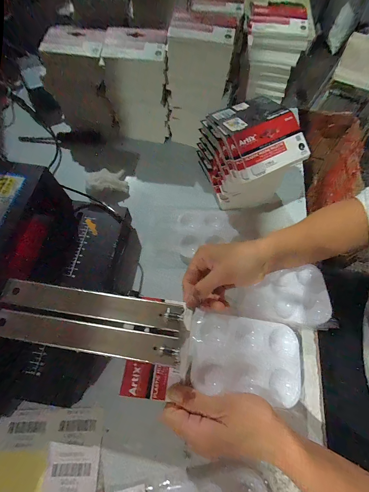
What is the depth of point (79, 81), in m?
0.36
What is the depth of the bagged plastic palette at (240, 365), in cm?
24.5
